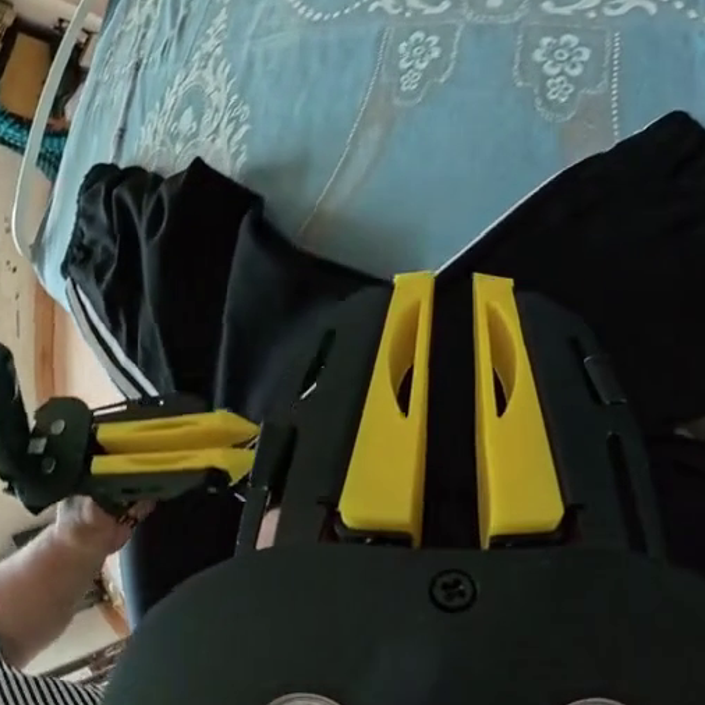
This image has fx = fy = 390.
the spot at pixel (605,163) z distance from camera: 157 mm
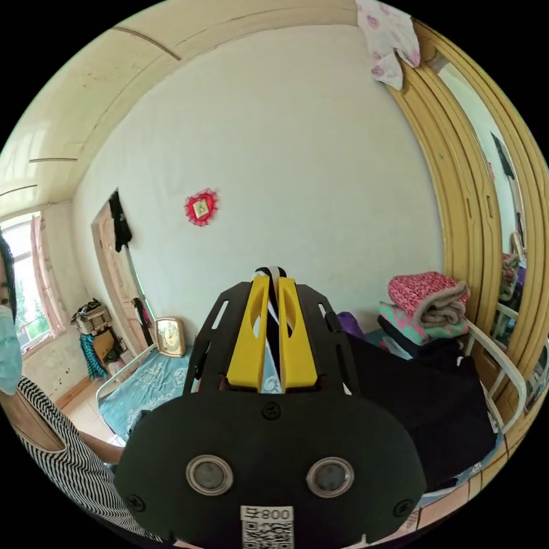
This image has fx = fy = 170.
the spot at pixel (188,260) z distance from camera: 1054 mm
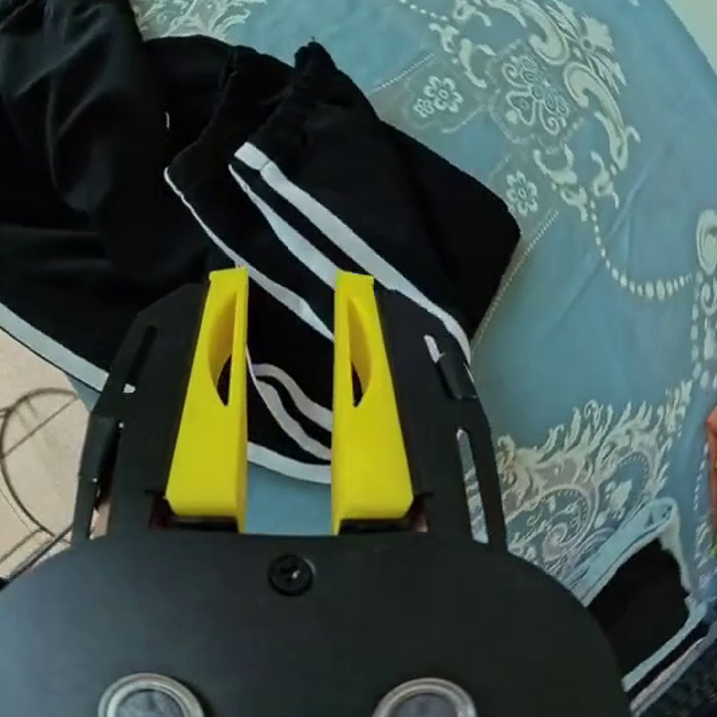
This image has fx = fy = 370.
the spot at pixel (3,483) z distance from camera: 664 mm
